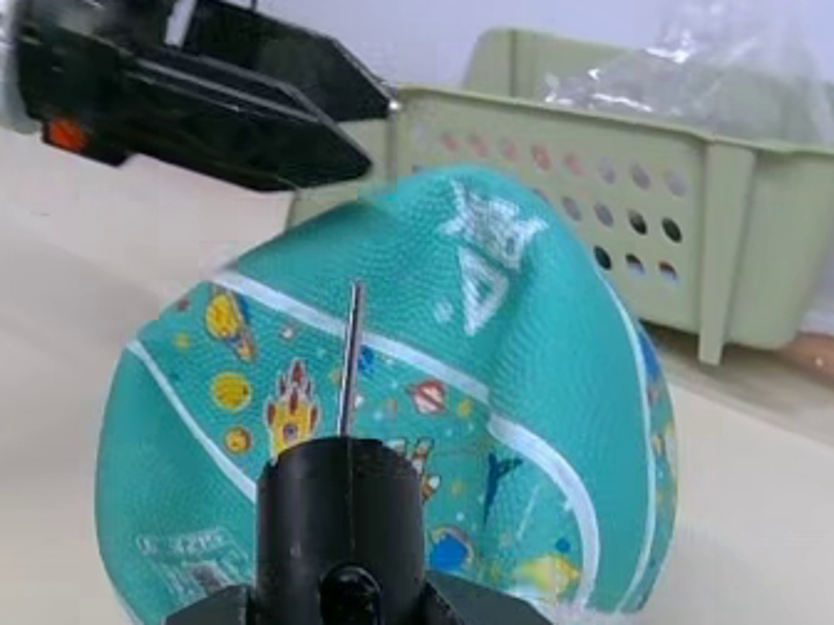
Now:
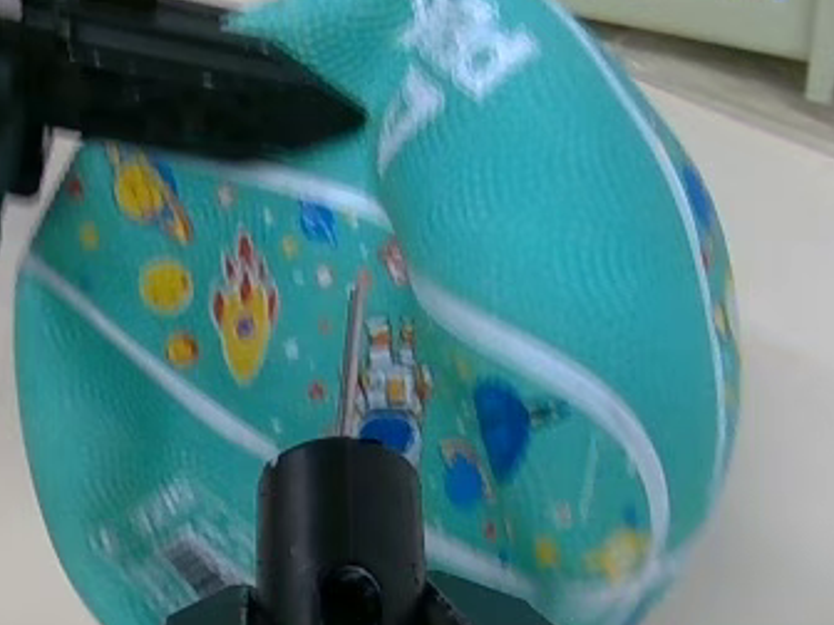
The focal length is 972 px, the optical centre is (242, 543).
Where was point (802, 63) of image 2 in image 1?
[695, 334]
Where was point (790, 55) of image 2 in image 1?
[685, 328]
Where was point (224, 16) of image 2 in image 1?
moved
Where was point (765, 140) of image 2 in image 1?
[671, 389]
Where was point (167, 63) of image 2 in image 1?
moved
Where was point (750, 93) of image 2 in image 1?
[658, 353]
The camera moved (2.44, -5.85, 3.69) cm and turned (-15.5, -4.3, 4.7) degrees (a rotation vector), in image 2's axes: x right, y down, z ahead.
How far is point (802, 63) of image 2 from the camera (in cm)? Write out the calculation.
Same point in image 1: (695, 334)
Lens distortion: too large to triangulate
Depth ≈ 40.7 cm
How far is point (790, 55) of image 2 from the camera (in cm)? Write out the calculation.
Same point in image 1: (685, 328)
Lens distortion: too large to triangulate
Depth ≈ 39.7 cm
